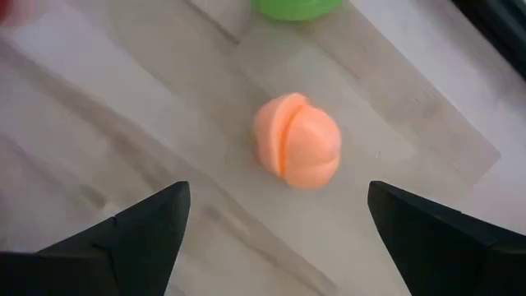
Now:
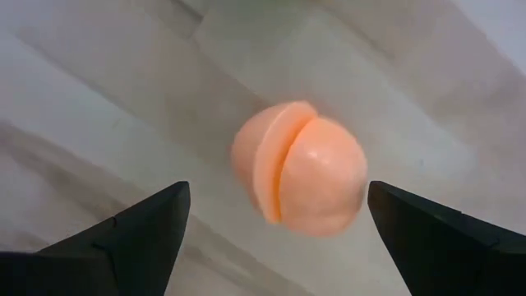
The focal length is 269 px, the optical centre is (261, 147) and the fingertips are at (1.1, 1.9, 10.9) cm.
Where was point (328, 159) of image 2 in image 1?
[316, 129]
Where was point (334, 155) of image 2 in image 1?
[320, 127]
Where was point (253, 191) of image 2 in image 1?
[267, 149]
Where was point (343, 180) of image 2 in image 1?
[325, 144]
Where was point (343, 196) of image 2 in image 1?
[326, 155]
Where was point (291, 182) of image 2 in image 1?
[292, 143]
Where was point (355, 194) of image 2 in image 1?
[334, 151]
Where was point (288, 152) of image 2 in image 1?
[290, 124]
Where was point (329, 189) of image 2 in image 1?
[317, 148]
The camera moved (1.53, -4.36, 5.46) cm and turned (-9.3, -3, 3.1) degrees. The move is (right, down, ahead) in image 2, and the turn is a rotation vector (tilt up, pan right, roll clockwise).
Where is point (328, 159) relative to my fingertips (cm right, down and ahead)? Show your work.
In image 1: (316, 129)
Lens distortion: small
Without the rotation = (316, 129) rotated by (9.3, 3, -3.1) degrees = (330, 80)
Disparity in y = 80 - 159 = -79 px
Pixels from centre = 80 - 147 = -67 px
Depth = (focal length * move down - pixels from centre * move ahead) / disparity = (269 * (-4.36) - (-67) * 5.46) / (-79) = (-1172.84 - (-365.82)) / (-79) = -807.02 / (-79) = 10.2 cm
Right of the camera = (x - centre x) * depth / focal length = (328 - 261) * 10.2 / 269 = 2.5 cm
Down from the camera = (y - centre y) * depth / focal length = (159 - 147) * 10.2 / 269 = 0.5 cm
From the fingertips = (right, down, depth) - fingertips = (2.5, 0.5, 10.2) - (1.1, 1.9, 10.9) = (1.4, -1.4, -0.7) cm
Between the fingers? maybe
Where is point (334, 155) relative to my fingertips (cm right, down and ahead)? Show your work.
In image 1: (320, 127)
Lens distortion: small
Without the rotation = (320, 127) rotated by (9.3, 3, -3.1) degrees = (334, 78)
Disparity in y = 78 - 155 = -77 px
Pixels from centre = 78 - 147 = -69 px
Depth = (focal length * move down - pixels from centre * move ahead) / disparity = (269 * (-4.36) - (-69) * 5.46) / (-77) = (-1172.84 - (-376.74)) / (-77) = -796.1 / (-77) = 10.3 cm
Right of the camera = (x - centre x) * depth / focal length = (334 - 261) * 10.3 / 269 = 2.8 cm
Down from the camera = (y - centre y) * depth / focal length = (155 - 147) * 10.3 / 269 = 0.3 cm
From the fingertips = (right, down, depth) - fingertips = (2.8, 0.3, 10.3) - (1.1, 1.9, 10.9) = (1.7, -1.6, -0.6) cm
Between the fingers? maybe
